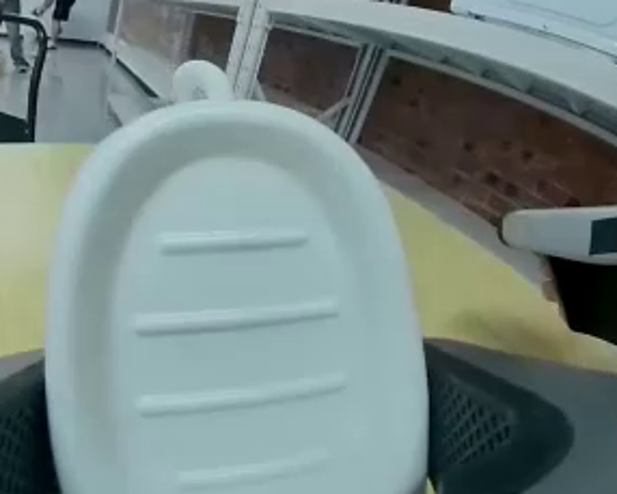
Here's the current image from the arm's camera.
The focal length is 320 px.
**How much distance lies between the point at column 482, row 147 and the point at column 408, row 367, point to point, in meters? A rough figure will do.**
~1.15 m

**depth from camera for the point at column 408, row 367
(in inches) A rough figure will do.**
~3 in

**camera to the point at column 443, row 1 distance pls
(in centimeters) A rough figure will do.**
~93 cm

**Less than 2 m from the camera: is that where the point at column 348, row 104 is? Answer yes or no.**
yes

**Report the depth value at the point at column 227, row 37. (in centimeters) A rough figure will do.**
~192 cm

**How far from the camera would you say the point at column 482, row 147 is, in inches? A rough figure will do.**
~40 in

